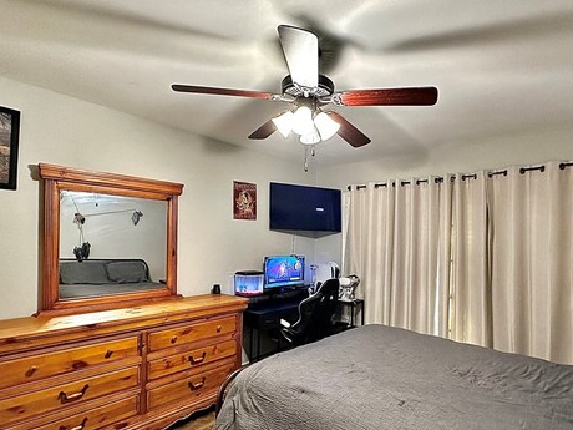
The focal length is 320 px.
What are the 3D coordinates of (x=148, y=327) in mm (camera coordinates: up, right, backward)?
(-815, -963, -2384)

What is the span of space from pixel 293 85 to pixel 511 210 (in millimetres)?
2296

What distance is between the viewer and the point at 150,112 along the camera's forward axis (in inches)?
111

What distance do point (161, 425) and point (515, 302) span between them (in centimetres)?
305

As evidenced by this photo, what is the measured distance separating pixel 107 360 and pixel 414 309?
281cm

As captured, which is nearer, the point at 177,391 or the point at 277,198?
the point at 177,391

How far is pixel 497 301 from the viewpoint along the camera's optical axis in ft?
8.94

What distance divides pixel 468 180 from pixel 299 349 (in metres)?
2.38

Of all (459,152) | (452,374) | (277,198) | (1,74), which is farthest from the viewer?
(277,198)

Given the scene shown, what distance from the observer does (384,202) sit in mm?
3721

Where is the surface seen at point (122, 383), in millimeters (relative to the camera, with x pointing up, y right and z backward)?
(-1149, -1088, -2244)

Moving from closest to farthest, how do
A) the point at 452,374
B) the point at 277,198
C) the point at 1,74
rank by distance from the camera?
the point at 452,374, the point at 1,74, the point at 277,198

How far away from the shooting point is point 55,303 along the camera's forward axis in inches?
95.3

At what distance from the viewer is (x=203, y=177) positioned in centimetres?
335

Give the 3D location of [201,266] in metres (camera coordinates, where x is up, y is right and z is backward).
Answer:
(-0.52, -0.81, -3.27)

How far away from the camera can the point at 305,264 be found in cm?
428

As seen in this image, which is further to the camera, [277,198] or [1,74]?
[277,198]

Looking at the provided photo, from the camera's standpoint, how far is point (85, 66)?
2141 mm

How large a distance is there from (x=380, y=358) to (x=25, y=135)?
273cm

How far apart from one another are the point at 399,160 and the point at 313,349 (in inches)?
99.3

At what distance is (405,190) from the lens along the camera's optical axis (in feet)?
11.6

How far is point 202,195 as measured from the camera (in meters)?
3.34
